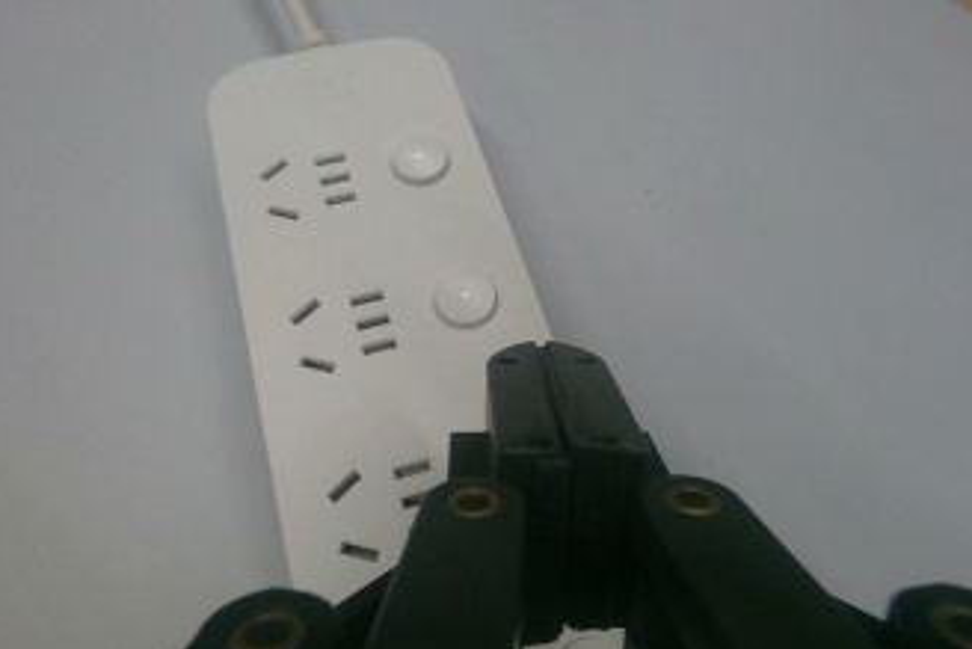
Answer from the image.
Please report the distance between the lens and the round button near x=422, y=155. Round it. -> 0.16 m.
